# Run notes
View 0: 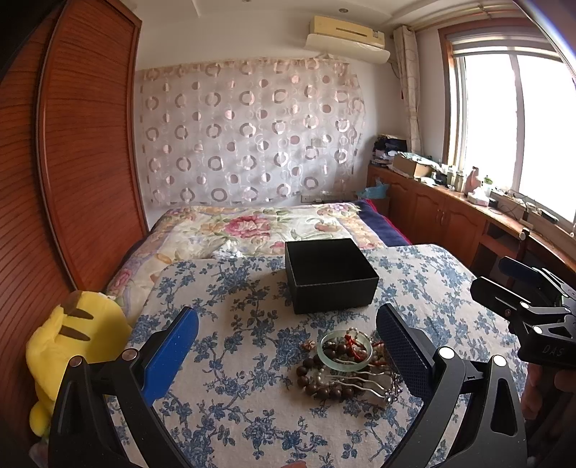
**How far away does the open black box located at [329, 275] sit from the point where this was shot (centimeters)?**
Approximately 40.4 cm

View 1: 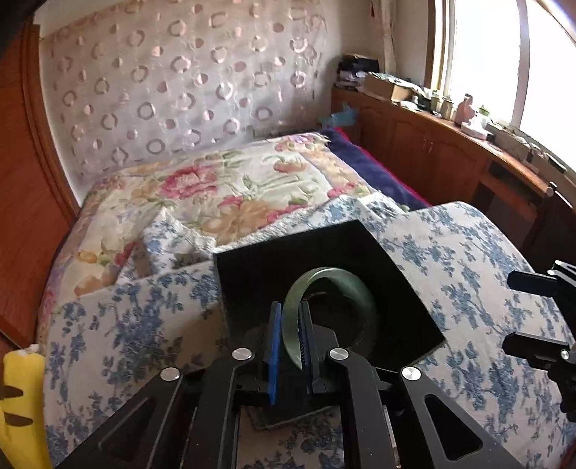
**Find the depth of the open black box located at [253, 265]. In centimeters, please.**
Approximately 18.5 cm

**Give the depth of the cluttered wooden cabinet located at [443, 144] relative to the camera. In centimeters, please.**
Approximately 107.4 cm

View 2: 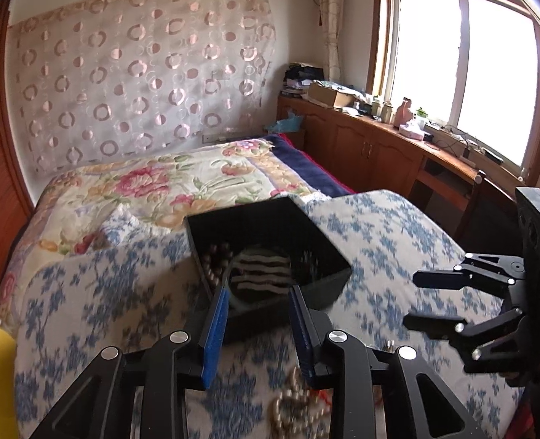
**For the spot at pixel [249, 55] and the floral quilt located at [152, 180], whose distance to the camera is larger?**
The spot at pixel [249, 55]

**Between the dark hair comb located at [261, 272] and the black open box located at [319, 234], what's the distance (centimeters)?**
Approximately 7.2 cm

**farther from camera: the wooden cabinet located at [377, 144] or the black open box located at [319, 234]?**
The wooden cabinet

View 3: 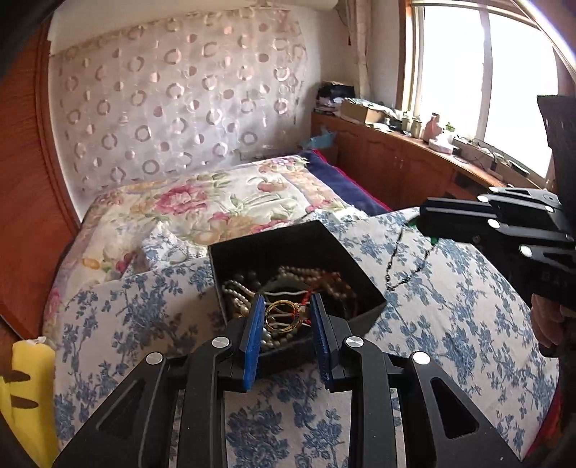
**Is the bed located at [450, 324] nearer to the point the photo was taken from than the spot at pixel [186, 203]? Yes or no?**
Yes

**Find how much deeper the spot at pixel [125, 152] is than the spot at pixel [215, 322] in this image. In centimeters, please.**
Approximately 119.2 cm

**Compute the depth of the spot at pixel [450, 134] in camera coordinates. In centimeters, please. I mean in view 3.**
Approximately 110.0 cm

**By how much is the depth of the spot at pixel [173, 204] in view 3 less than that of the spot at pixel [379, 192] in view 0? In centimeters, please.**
95.9 cm

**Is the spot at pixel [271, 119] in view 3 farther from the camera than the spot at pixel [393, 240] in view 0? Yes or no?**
Yes

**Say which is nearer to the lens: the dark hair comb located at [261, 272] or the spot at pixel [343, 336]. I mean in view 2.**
The spot at pixel [343, 336]

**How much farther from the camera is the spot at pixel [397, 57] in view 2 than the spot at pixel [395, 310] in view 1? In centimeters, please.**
124.8 cm

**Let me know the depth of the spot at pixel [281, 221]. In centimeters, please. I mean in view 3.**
Approximately 82.7 cm

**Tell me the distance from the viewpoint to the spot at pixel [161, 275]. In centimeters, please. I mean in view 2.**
Approximately 24.0 cm

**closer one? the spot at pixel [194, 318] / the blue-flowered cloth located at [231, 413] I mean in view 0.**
The spot at pixel [194, 318]

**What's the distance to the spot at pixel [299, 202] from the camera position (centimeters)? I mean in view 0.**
Approximately 231.8 cm

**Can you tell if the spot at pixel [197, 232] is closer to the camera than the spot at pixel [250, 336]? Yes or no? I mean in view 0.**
No

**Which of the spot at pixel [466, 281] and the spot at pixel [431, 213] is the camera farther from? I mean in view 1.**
The spot at pixel [431, 213]

